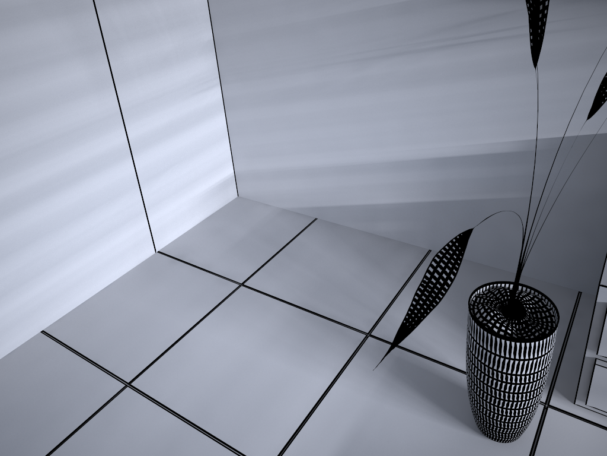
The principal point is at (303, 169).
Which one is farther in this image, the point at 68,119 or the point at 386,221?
the point at 386,221

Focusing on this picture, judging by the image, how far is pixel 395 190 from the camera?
2.31 m

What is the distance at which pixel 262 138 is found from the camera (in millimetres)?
2633

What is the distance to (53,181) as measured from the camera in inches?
78.1

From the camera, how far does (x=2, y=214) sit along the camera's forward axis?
1.84 m

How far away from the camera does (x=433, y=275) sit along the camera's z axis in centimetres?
107

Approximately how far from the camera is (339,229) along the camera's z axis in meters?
2.54

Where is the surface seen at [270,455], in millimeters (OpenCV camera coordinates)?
(-97, 821, 1506)

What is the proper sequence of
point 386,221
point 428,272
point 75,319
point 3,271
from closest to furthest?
point 428,272 → point 3,271 → point 75,319 → point 386,221

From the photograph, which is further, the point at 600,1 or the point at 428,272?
the point at 600,1

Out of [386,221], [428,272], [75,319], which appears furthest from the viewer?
[386,221]

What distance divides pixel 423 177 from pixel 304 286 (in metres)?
0.68

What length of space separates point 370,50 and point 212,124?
3.12 feet

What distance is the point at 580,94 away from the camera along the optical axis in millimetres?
1727

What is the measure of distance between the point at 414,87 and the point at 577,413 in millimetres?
1218

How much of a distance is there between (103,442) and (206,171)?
1367 mm

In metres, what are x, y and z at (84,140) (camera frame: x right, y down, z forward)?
(-0.86, -0.12, 2.06)

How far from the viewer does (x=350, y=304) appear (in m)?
2.05

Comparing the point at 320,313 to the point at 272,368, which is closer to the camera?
the point at 272,368

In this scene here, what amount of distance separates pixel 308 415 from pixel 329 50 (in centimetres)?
139

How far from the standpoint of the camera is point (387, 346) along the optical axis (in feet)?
6.04

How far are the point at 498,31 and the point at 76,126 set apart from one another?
1592mm

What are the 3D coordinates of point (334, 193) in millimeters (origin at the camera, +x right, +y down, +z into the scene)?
(150, 116, 2516)
